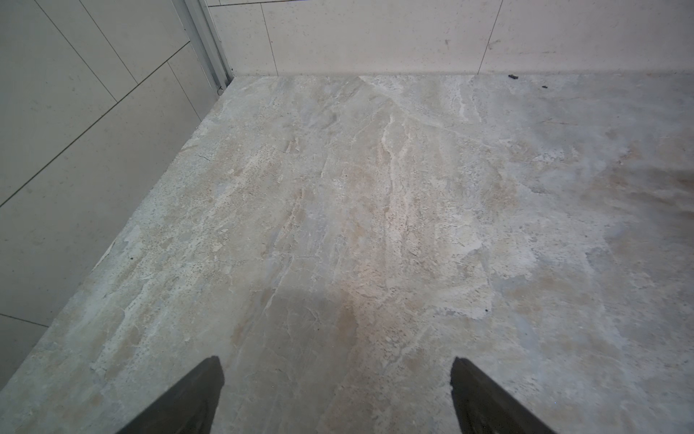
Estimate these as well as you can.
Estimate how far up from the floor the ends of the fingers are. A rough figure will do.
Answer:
6 cm
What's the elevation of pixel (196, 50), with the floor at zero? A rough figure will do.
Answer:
3 cm
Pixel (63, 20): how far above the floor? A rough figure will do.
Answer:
11 cm
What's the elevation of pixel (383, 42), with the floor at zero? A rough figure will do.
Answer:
2 cm
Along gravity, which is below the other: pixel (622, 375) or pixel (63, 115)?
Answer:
pixel (622, 375)
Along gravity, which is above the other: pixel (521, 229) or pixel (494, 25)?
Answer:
pixel (494, 25)
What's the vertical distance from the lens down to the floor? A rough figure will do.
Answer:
17 cm
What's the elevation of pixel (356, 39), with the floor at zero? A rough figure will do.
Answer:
3 cm
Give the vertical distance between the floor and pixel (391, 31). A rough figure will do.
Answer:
3 cm
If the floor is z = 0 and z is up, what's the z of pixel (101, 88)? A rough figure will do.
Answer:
6 cm
